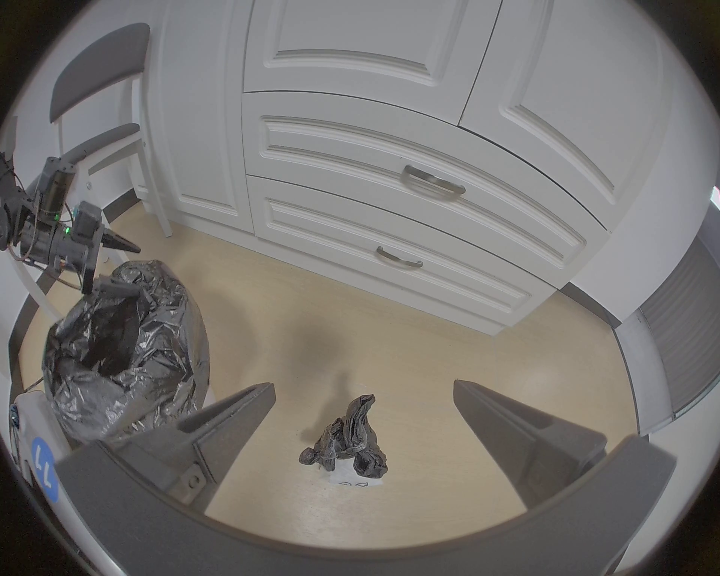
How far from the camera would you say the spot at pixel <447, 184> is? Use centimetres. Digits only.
28.2
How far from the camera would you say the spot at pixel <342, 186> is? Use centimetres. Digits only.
35.1
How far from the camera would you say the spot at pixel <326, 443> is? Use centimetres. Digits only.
23.6
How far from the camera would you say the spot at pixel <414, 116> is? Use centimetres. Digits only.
23.0
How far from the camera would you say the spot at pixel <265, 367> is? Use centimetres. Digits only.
37.9
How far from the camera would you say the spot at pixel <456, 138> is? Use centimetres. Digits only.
23.6
